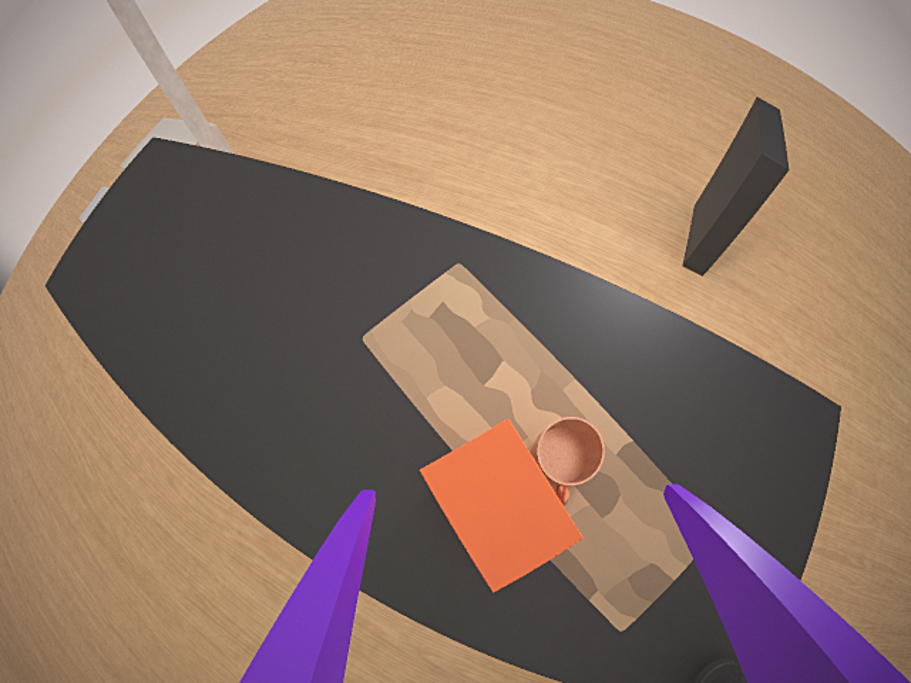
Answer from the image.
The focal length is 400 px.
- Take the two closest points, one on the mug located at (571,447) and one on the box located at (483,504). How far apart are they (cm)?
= 2.1
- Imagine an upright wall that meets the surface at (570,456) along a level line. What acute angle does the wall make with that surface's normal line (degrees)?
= 0
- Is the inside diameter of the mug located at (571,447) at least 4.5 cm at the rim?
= Yes.
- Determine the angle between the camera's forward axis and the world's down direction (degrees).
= 21
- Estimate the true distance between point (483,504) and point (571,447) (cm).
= 25.8
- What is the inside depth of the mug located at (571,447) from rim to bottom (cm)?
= 7.2
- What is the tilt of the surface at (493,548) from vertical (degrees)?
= 90
